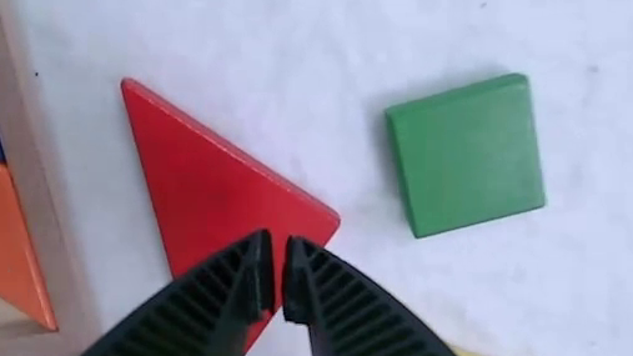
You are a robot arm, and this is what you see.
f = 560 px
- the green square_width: 3.6cm.
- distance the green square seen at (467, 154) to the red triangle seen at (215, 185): 6.6cm.
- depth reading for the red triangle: 14.9cm.
